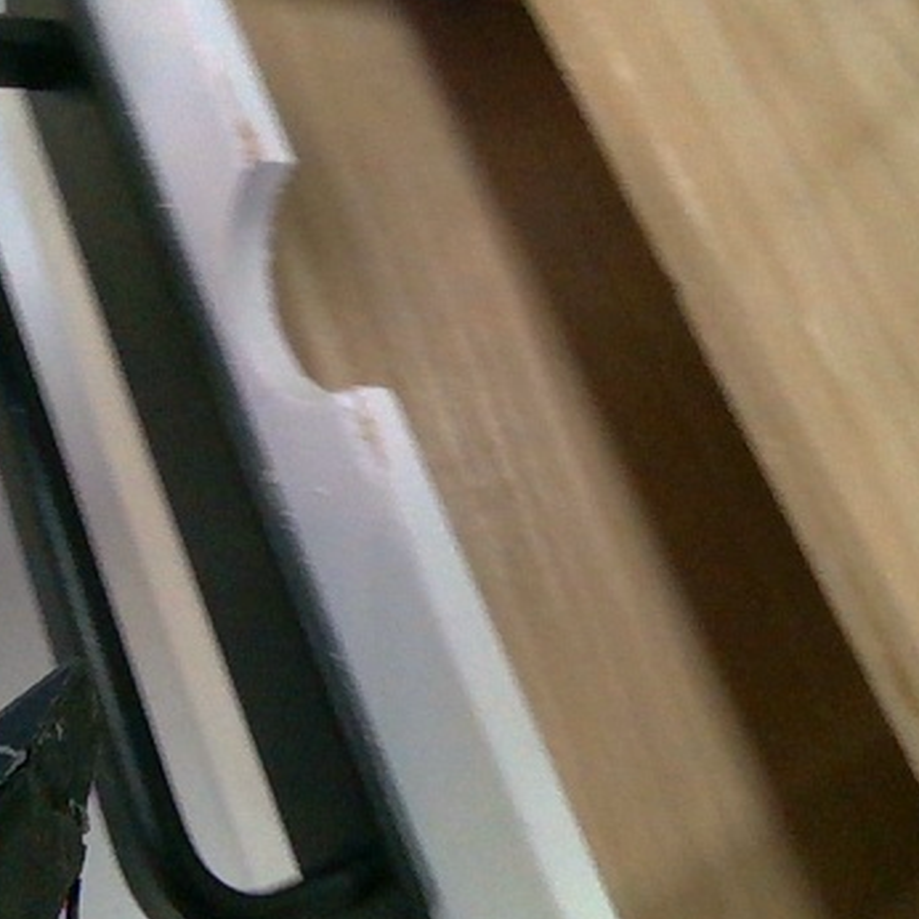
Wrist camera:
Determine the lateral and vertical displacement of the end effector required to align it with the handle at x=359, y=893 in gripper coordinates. left by 18 millimetres / down by 61 millimetres
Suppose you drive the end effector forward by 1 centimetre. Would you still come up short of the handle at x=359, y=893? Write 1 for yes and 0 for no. 1
